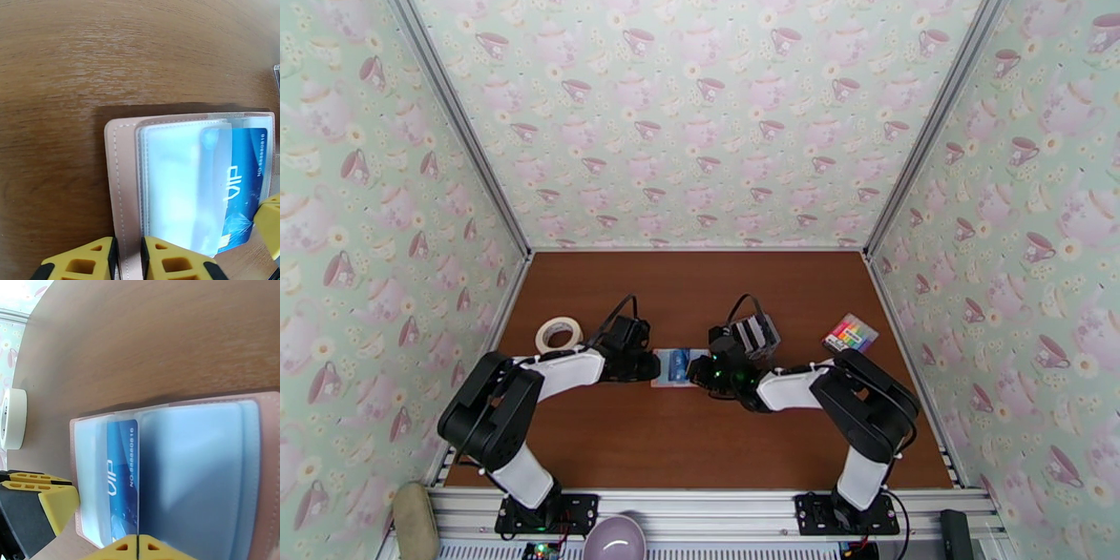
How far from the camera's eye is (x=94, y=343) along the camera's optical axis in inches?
6.86

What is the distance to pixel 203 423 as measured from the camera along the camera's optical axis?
9.2cm

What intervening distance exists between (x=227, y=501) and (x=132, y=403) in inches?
3.21

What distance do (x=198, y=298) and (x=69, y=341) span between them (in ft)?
0.53

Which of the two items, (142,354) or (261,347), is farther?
(142,354)

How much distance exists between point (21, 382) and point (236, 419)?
424 mm

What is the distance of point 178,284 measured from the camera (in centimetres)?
11.2

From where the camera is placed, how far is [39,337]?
330mm

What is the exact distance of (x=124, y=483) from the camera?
11.2 centimetres

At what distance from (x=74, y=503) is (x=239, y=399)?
14.0 centimetres

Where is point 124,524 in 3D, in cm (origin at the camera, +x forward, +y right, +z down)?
(11.0, -0.9, 6.1)

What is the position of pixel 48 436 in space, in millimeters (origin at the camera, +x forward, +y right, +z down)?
(228, -109, 18)

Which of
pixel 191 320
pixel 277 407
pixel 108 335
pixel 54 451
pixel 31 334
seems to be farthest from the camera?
pixel 31 334

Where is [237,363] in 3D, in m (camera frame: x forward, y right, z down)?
(0.085, 0.045, -0.027)

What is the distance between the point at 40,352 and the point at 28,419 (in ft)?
0.37

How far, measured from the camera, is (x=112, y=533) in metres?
0.12

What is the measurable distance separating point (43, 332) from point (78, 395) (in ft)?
0.72

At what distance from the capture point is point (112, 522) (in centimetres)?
11.9

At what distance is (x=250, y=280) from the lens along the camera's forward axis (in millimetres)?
78

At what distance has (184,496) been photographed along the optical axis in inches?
3.61

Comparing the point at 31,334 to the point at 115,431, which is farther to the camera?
the point at 31,334

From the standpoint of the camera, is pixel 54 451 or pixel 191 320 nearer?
pixel 191 320

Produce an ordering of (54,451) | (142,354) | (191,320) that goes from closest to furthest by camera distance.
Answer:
(191,320) < (142,354) < (54,451)
